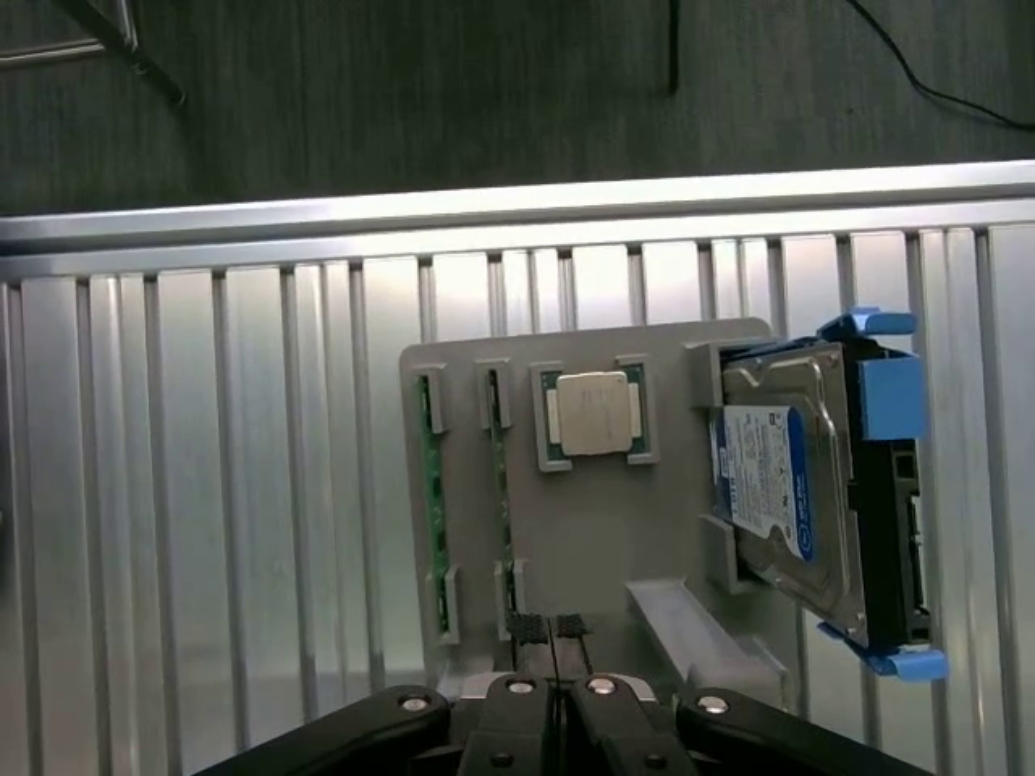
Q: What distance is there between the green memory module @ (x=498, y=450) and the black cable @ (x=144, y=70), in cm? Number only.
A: 120.2
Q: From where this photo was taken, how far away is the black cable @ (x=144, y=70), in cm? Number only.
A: 113.6
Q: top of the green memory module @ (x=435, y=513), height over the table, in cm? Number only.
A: 2.8
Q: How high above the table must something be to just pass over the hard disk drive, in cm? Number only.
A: 16.1
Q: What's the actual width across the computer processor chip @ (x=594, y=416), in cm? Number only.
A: 4.0
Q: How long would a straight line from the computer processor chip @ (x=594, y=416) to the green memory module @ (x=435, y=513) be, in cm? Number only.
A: 9.9
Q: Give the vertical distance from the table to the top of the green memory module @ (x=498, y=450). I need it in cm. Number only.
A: 3.0
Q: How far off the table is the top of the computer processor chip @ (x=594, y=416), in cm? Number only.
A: 2.2
